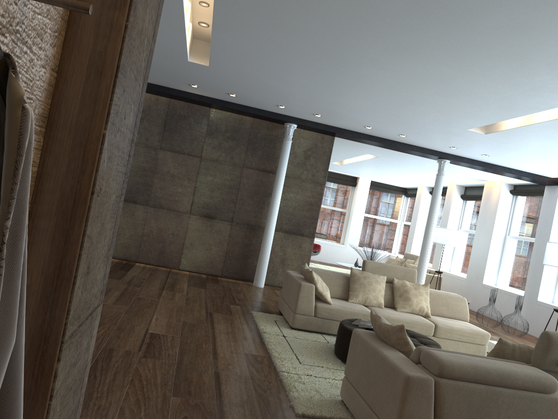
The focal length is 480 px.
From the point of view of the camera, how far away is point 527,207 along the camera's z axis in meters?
10.5

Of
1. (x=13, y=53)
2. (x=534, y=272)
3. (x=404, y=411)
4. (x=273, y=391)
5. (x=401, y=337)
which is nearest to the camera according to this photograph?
(x=13, y=53)

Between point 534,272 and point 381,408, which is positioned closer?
point 381,408

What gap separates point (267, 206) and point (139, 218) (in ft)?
7.38

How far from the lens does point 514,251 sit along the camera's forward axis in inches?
417

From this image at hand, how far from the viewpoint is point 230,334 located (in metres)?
5.06

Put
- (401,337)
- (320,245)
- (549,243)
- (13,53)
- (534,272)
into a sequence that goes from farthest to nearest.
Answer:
(320,245), (534,272), (549,243), (401,337), (13,53)

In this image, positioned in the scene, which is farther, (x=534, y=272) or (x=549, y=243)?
(x=534, y=272)

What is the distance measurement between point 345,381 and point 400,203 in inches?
534

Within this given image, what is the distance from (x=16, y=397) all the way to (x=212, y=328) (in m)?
4.59

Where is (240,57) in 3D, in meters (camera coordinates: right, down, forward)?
(-0.44, -1.74, 5.53)

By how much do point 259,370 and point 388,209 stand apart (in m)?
13.2

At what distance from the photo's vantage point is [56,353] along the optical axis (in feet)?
3.03

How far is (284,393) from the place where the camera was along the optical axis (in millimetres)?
3702

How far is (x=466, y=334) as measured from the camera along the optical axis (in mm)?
6047

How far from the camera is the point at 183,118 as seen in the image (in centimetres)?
841

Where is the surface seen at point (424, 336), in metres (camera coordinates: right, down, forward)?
(1.56, 1.35, 5.16)

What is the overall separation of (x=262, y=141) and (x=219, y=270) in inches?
95.9

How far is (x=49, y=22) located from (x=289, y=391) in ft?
11.1

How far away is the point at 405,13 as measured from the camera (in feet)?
11.9

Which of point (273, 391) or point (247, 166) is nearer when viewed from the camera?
point (273, 391)

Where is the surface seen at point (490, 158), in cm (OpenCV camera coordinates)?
(370, -89, 847)

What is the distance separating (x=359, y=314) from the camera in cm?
581
